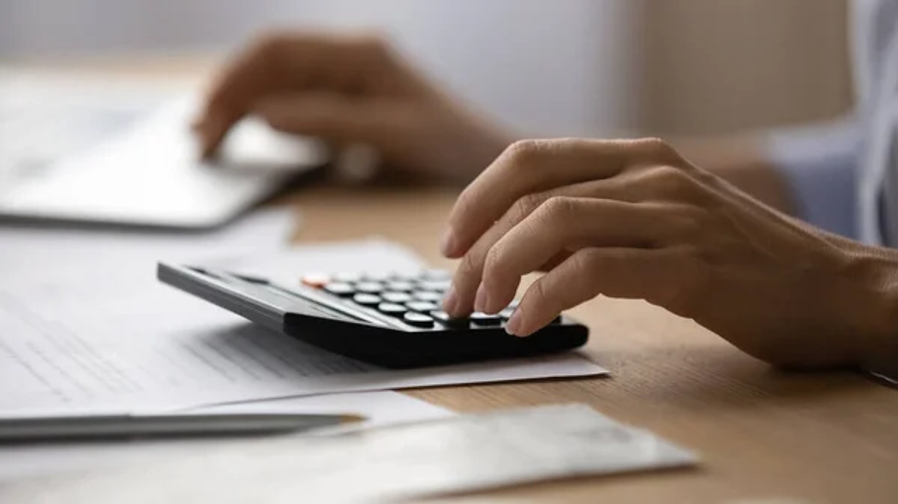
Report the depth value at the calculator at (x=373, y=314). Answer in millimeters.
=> 770 mm
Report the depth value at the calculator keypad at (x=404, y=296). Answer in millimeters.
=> 795 mm
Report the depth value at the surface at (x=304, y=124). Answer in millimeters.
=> 1115 mm
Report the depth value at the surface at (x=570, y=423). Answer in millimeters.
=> 694 mm
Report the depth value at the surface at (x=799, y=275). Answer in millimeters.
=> 761 mm
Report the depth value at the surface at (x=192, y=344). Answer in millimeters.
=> 779 mm
